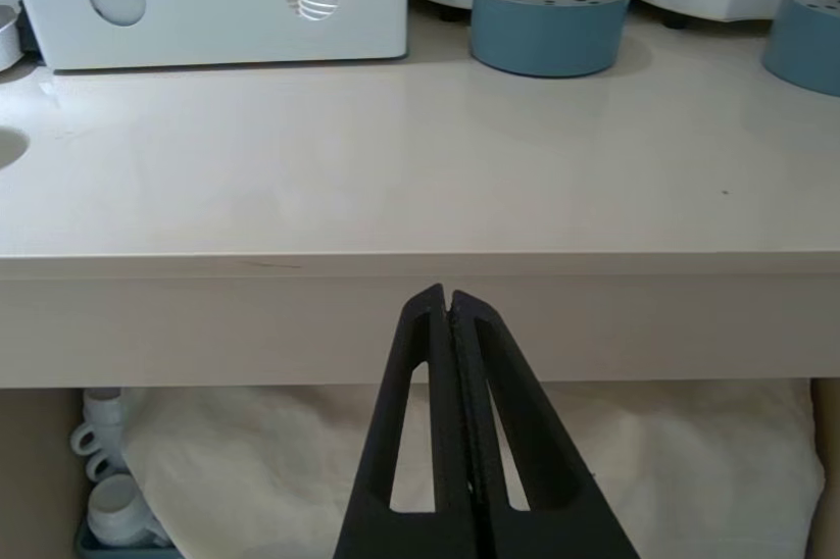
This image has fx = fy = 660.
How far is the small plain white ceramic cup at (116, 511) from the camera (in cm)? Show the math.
Actual size: about 8.1 cm
Endpoints: (99, 482), (137, 547)
Apparent size = sqrt((137 - 99)^2 + (547 - 482)^2) = 75 px
Depth = focal length * actual size / apparent size = 660 * 8.1 / 75 = 71.3 cm
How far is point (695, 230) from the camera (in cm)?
35.0
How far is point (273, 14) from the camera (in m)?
0.488
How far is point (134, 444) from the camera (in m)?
0.662
